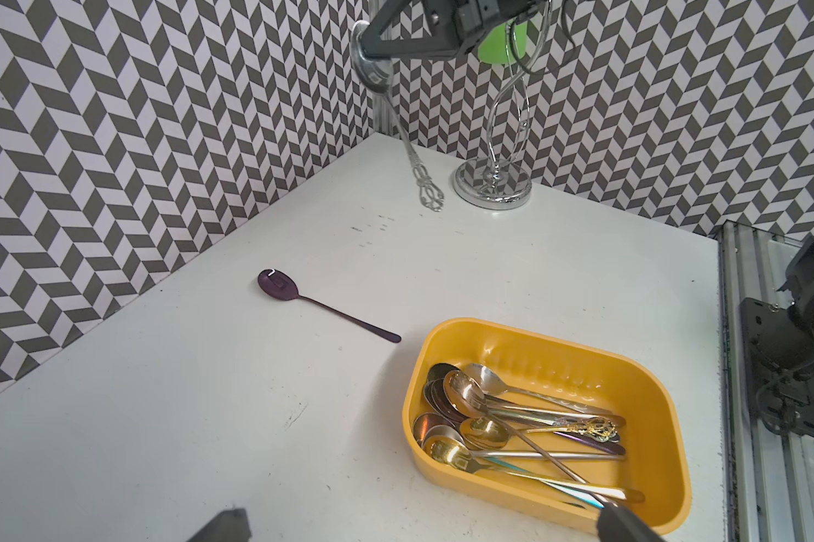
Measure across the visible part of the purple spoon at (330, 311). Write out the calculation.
Actual span: about 20.7 cm
Edge pixels: (258, 275), (393, 342)
Span in the image = sqrt((393 - 258)^2 + (342 - 275)^2) = 151 px
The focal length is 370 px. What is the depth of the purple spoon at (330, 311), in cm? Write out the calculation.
Depth = focal length * actual span / span in the image = 370 * 20.7 / 151 = 50.7 cm
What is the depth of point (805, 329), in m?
0.397
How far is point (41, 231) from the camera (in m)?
0.395
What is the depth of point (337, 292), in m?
0.510
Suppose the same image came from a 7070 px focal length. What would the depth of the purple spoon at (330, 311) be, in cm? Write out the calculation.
Depth = focal length * actual span / span in the image = 7070 * 20.7 / 151 = 969.2 cm
